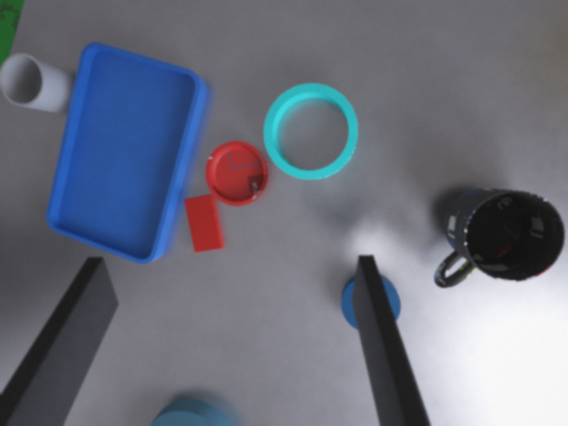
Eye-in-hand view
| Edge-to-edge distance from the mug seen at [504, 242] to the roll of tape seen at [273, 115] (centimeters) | 10.9 |
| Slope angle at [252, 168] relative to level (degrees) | 0 |
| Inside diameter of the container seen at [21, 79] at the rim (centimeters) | 4.9 |
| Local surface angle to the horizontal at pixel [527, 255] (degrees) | 89 |
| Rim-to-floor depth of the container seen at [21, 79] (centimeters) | 4.4 |
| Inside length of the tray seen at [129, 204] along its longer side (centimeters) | 20.9 |
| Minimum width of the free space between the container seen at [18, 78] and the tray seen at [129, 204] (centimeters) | 1.0 |
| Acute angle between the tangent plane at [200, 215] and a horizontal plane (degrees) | 0 |
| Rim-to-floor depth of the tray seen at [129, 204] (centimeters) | 1.4 |
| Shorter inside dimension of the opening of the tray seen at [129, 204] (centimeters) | 13.3 |
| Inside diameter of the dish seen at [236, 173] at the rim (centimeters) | 6.1 |
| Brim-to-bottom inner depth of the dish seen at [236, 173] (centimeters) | 0.8 |
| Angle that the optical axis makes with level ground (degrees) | 78 |
